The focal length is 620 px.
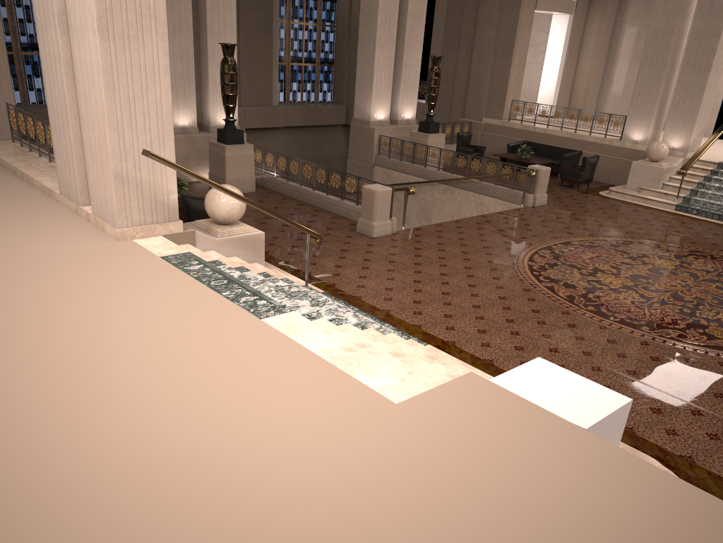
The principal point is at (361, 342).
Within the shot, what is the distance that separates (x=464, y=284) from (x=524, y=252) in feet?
7.20

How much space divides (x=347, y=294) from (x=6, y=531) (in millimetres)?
5832

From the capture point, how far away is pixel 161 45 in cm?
611

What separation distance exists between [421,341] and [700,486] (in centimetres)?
294

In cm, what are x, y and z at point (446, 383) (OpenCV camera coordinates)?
(59, 28, 429)

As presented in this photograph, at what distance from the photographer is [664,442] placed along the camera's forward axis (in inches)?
220

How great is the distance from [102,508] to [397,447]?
158 centimetres

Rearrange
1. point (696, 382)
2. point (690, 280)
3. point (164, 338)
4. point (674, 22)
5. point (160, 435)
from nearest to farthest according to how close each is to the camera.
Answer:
point (160, 435)
point (164, 338)
point (696, 382)
point (690, 280)
point (674, 22)

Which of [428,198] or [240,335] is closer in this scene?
[240,335]

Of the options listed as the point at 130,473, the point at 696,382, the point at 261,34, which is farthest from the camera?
the point at 261,34

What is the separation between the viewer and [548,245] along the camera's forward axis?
36.2 feet

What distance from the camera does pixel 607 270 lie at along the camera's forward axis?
9996 millimetres

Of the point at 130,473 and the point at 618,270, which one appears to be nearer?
the point at 130,473

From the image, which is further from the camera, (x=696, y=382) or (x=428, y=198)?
(x=428, y=198)

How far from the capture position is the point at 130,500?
302 centimetres

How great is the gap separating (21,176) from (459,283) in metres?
6.32

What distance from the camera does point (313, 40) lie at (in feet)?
75.1

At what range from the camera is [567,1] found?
65.8ft

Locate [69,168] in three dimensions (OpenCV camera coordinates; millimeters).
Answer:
(-3356, -2002, 7150)

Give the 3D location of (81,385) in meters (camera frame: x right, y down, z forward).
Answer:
(-1.77, 0.27, 3.94)

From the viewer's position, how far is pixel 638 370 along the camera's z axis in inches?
269

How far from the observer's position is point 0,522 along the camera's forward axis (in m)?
2.83

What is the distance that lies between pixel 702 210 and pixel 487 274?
7545 millimetres
